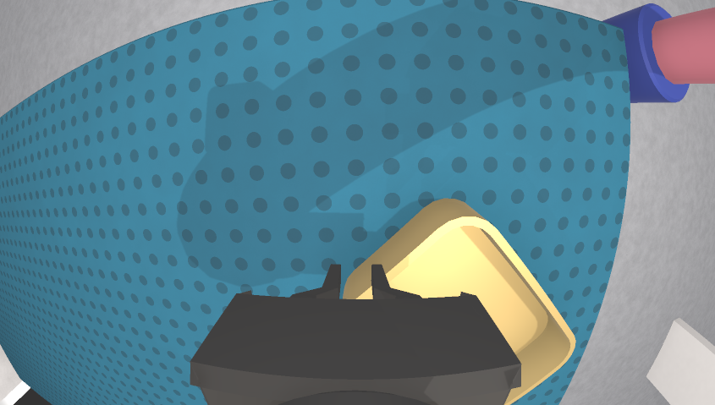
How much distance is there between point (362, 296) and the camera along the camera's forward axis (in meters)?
0.16

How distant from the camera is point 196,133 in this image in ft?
0.62

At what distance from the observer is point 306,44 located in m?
0.17

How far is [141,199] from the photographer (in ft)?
0.66

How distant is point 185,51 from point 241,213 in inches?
5.04

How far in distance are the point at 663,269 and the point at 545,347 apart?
1930mm

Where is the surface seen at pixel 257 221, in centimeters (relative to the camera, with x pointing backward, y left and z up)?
(-20.1, 6.9, -1.3)

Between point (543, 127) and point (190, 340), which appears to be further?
point (190, 340)

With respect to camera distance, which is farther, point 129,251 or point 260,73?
point 129,251

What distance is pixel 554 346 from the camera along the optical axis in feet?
0.62

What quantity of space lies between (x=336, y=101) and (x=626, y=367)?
99.80 inches

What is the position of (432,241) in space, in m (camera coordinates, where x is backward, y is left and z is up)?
(-0.153, -0.040, -0.020)

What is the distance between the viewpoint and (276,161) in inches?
7.50

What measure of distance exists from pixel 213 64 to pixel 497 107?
19.4 cm

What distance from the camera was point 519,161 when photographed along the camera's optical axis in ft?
0.60

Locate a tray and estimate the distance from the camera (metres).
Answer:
[475,275], 0.200 metres

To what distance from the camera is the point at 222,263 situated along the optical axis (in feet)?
0.69

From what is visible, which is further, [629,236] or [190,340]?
[629,236]
